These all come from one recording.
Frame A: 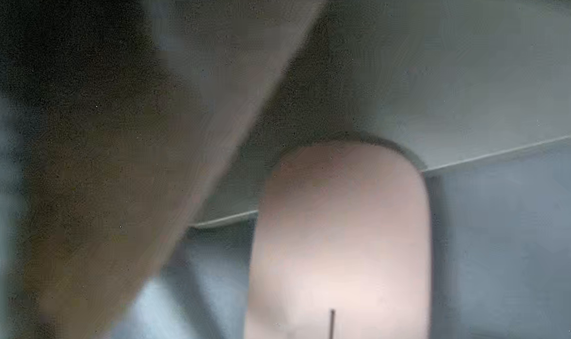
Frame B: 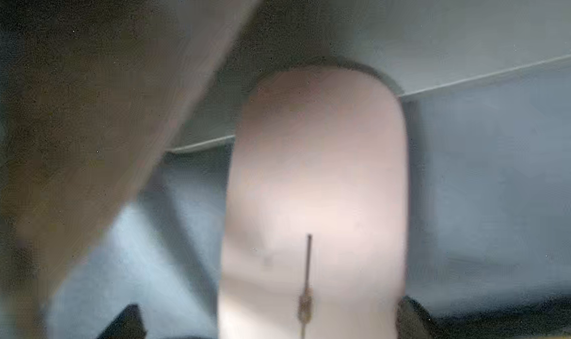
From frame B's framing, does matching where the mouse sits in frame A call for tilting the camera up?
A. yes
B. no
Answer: A
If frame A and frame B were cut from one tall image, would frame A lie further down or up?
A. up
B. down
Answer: A
